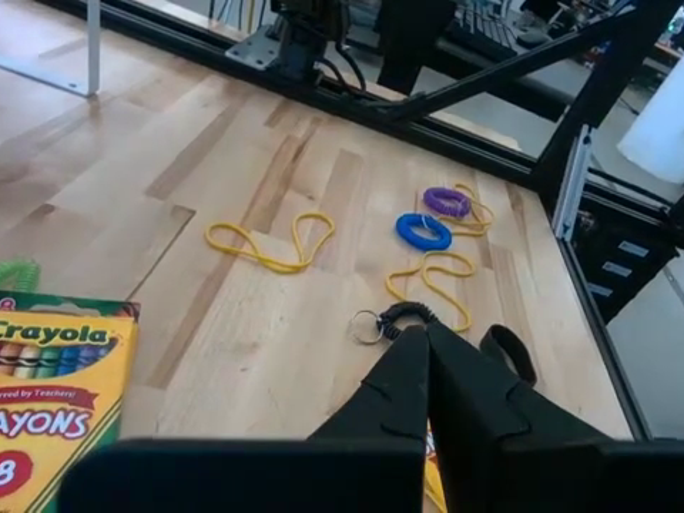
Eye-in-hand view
The distance from the gripper fingertips to the crayon box located at (27,389) is what? Report lengths in inches. Just the number. 7.8
left or right of the jaws: the green coil located at (12,275) left
How far forward is the green coil located at (12,275), measured from the fingertips along where the gripper points? Report lengths in inches. Just the number. 5.6
